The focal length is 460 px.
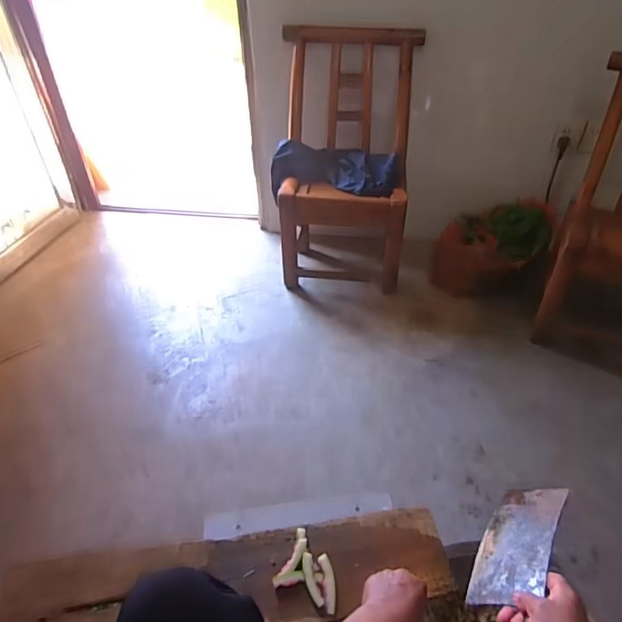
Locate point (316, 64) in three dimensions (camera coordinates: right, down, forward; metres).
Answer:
(0.025, -0.726, 1.433)

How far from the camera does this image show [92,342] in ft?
4.537

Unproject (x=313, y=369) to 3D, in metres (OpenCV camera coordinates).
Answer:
(0.012, 0.168, 1.258)

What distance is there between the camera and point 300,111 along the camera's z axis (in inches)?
57.29

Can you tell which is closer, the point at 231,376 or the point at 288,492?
the point at 288,492

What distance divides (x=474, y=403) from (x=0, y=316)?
1401mm

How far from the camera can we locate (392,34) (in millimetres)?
1380

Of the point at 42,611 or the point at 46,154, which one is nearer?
the point at 42,611

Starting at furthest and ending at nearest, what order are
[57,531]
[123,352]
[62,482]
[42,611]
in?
[123,352] > [62,482] > [57,531] > [42,611]

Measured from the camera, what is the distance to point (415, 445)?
1.050 m

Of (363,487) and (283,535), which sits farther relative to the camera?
(363,487)

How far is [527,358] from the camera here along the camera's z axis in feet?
4.037

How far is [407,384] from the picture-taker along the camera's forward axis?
1.189m

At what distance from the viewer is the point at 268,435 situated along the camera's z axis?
108.1 centimetres

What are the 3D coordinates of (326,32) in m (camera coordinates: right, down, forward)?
(0.053, -0.794, 1.391)

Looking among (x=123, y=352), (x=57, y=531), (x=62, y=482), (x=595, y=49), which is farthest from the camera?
(x=595, y=49)

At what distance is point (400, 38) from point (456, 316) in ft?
2.700

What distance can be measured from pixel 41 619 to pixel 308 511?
1.293 ft

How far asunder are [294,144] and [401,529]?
116.0 centimetres

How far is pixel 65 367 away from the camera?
1.313 metres

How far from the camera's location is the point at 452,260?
1.443 m

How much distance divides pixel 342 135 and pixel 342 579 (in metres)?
1.279

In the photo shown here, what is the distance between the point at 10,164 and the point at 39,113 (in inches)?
9.55
